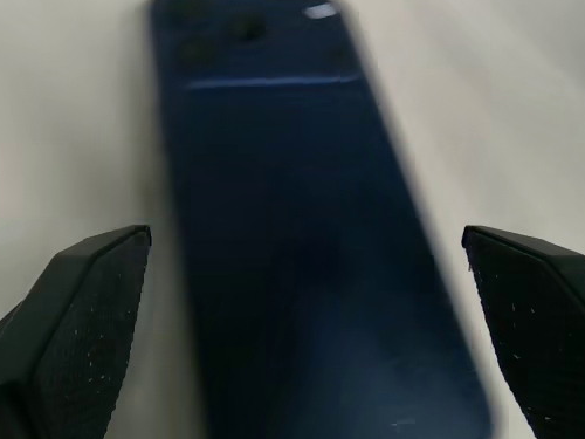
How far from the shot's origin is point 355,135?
0.15 metres

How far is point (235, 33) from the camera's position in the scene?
0.15m

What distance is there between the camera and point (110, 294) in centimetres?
7.7

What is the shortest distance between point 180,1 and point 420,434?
145 millimetres

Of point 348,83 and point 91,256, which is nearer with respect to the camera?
point 91,256

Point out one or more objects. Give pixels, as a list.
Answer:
- phone (300, 233)

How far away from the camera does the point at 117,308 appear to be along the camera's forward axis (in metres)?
0.08

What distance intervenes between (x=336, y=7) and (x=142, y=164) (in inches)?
3.67

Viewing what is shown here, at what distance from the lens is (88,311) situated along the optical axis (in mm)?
68

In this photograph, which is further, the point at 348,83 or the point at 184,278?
the point at 348,83

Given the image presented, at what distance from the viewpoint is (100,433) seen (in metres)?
0.07

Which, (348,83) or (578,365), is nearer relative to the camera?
(578,365)

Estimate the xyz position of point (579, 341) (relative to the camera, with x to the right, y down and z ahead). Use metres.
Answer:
(0.041, 0.017, 0.068)

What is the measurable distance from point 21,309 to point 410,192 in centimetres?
11.1

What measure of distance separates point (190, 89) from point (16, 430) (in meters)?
0.10

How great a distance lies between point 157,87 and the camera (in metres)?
0.14

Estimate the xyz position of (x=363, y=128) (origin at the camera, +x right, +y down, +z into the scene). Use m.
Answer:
(0.023, -0.029, 0.148)

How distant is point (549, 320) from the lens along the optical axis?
7.4 centimetres
